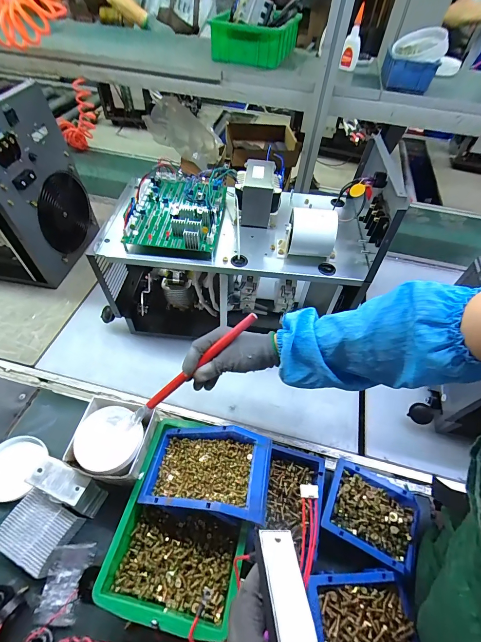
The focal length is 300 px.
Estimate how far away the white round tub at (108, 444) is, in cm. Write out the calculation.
Edges: (73, 439), (142, 439)
Physical size ~ 10.7 cm
Size in the image = 142 - 73 = 69 px
Distance = focal length * physical size / size in the image = 300 * 10.7 / 69 = 46.5 cm
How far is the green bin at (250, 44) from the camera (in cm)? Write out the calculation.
Edges: (210, 40), (296, 41)
Physical size ~ 21.5 cm
Size in the image = sqrt((296 - 210)**2 + (41 - 40)**2) = 86 px
Distance = focal length * physical size / size in the image = 300 * 21.5 / 86 = 75.0 cm
